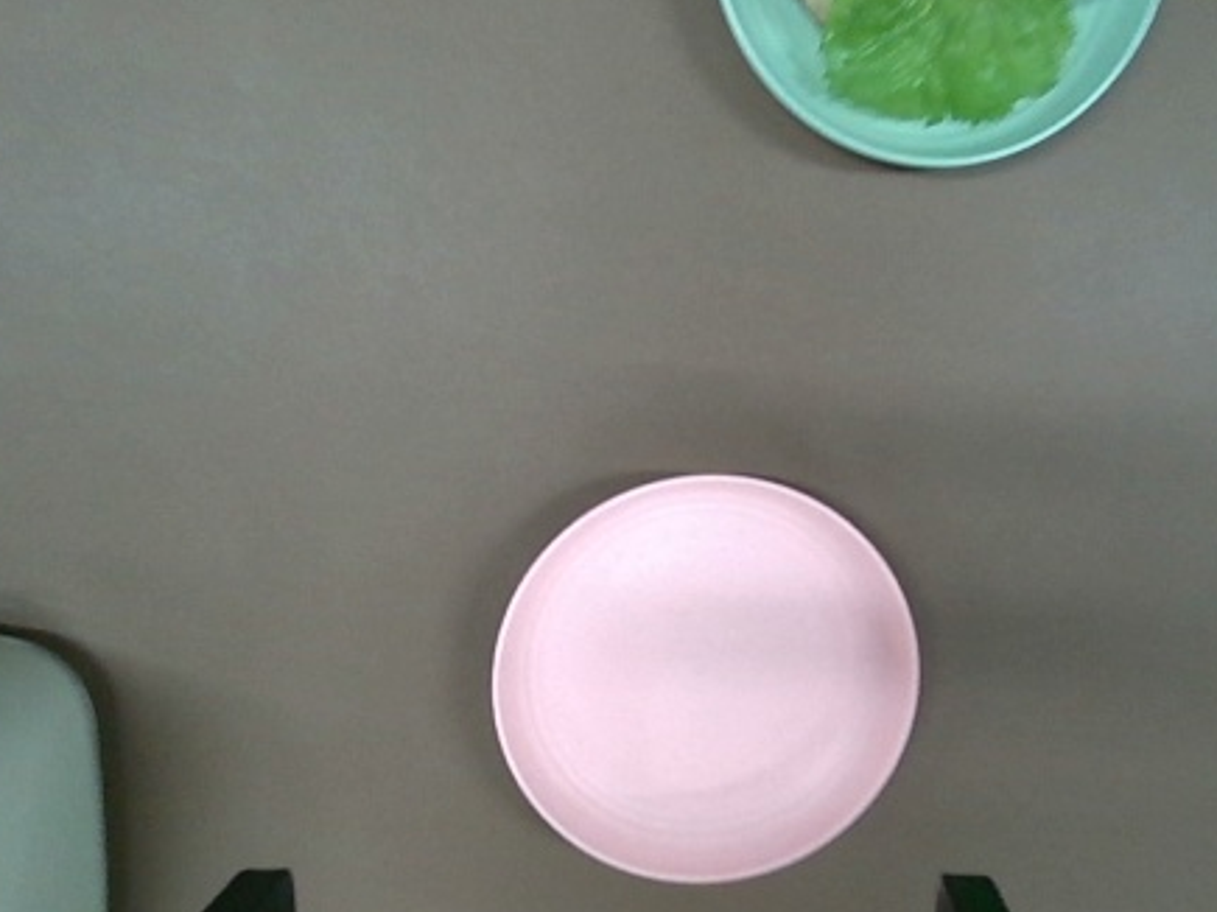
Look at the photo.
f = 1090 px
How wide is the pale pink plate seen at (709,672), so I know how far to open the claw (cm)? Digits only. 20.0
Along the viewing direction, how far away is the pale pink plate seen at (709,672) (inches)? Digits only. 20.7
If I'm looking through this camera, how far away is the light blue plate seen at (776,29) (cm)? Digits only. 45.7
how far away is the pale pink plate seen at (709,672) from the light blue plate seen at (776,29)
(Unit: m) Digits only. 0.290
